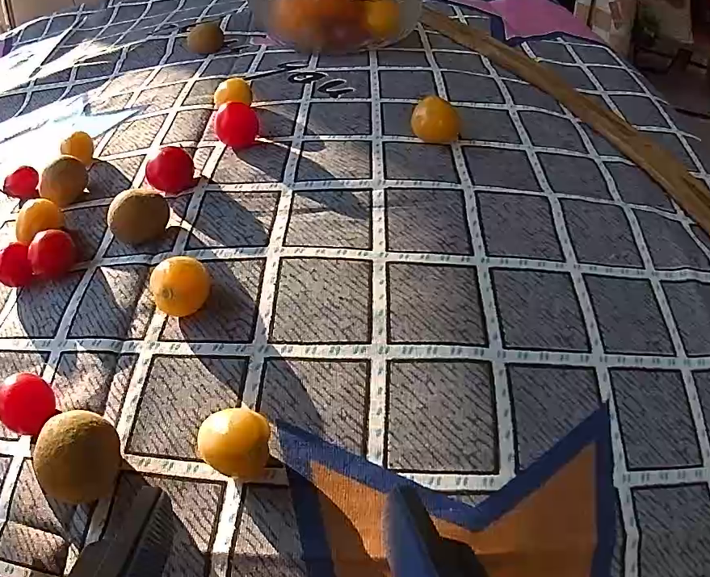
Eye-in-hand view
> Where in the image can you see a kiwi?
(77,457)
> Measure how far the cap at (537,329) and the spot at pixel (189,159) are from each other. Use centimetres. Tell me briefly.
This photo doesn't show any cap.
